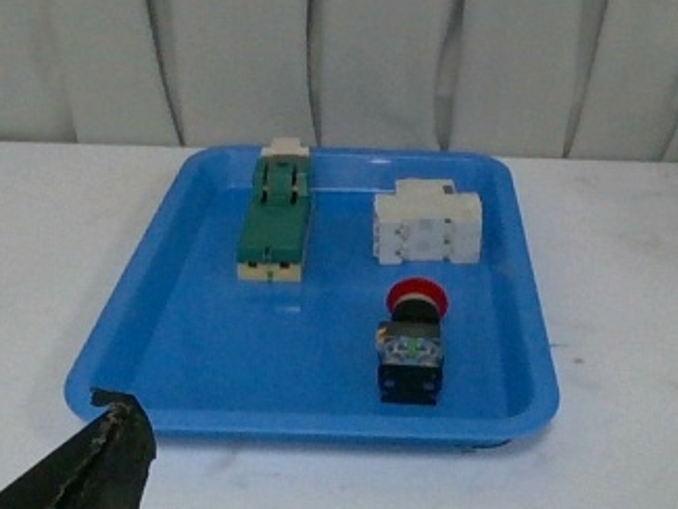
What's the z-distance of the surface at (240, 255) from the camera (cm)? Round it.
Estimated at 57 cm.
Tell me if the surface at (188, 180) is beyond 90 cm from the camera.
nope
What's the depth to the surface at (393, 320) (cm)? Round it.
The surface at (393, 320) sits about 49 cm away.
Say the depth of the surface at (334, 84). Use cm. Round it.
That's 70 cm.
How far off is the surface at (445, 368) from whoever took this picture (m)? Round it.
The surface at (445, 368) sits about 0.50 m away.
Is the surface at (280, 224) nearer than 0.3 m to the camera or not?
nope
